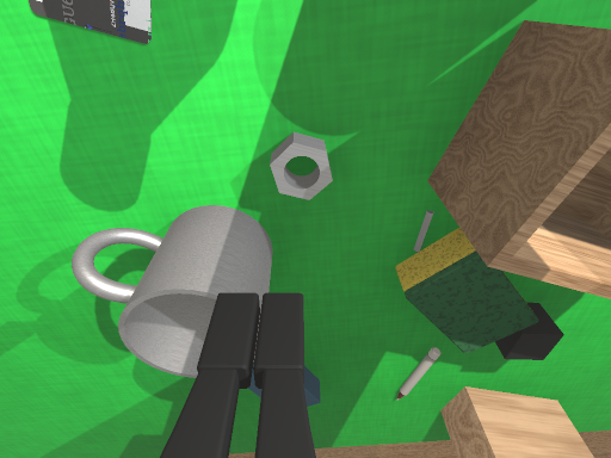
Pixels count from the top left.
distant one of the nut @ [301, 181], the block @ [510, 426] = block
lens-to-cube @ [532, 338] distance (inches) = 9.9
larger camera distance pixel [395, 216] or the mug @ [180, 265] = pixel [395, 216]
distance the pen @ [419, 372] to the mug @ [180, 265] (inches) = 10.4
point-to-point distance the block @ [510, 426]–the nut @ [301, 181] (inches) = 13.1
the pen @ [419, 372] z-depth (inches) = 12.7
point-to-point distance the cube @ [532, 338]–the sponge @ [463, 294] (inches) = 3.3
